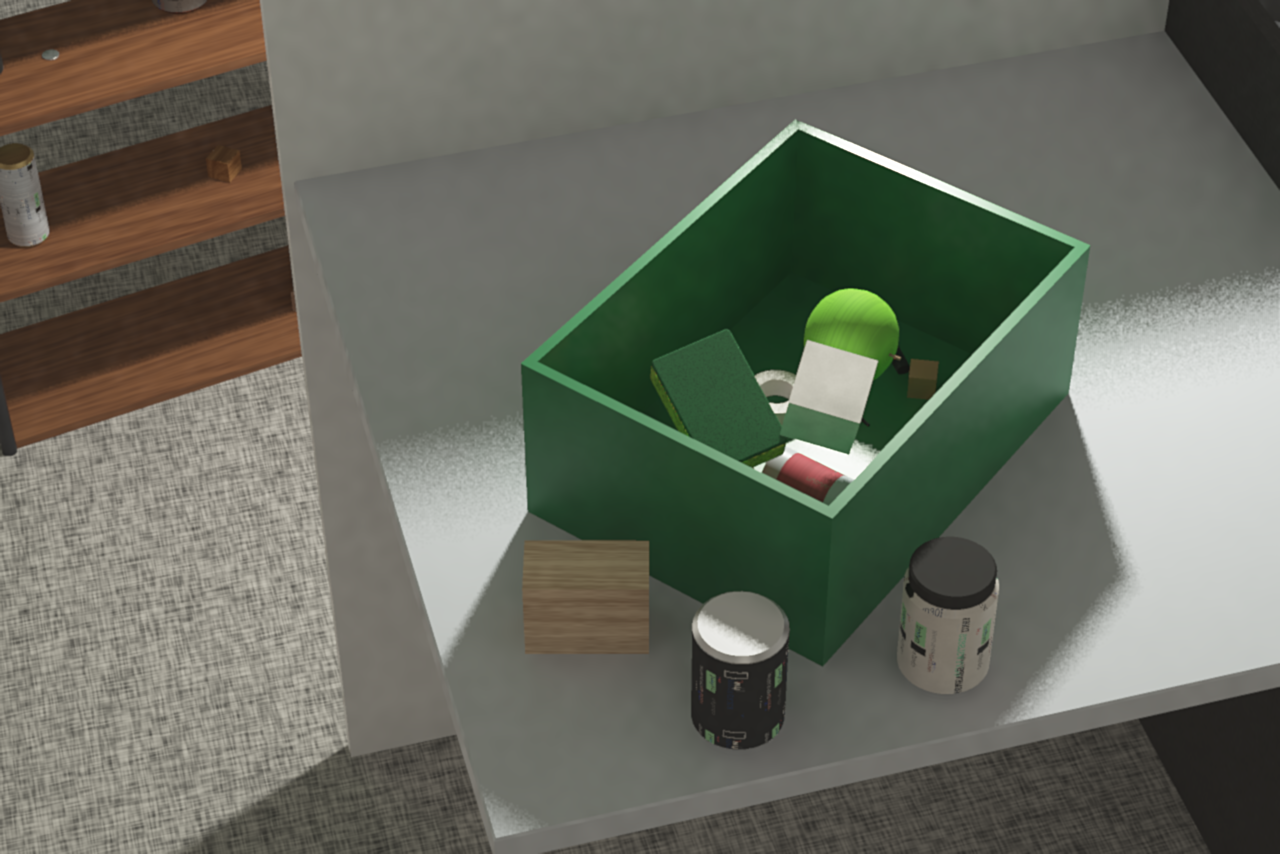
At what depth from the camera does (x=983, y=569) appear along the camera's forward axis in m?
2.12

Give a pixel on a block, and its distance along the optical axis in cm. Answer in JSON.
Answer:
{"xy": [586, 597], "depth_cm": 215.9}

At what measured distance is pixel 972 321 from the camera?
2.44m

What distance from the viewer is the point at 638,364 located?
2.36 meters

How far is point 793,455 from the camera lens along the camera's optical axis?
2.30 metres

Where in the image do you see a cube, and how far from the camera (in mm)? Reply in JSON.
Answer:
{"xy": [922, 379], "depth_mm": 2403}

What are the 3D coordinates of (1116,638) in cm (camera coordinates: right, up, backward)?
(38.7, -17.2, -221.6)

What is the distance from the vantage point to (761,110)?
273.1 cm

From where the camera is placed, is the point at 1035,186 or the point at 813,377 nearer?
the point at 813,377

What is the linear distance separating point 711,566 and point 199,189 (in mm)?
1599

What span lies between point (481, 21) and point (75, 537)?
47.70 inches

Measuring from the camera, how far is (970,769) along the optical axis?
3.23 metres

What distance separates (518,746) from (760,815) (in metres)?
1.09

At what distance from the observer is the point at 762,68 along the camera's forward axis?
2716 millimetres

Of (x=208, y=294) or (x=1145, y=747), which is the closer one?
(x=1145, y=747)

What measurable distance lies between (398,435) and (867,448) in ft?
1.34

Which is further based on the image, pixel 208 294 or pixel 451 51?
pixel 208 294

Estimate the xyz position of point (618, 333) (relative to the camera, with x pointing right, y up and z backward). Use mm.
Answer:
(-18, 79, -2305)

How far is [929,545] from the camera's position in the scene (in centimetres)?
213.4
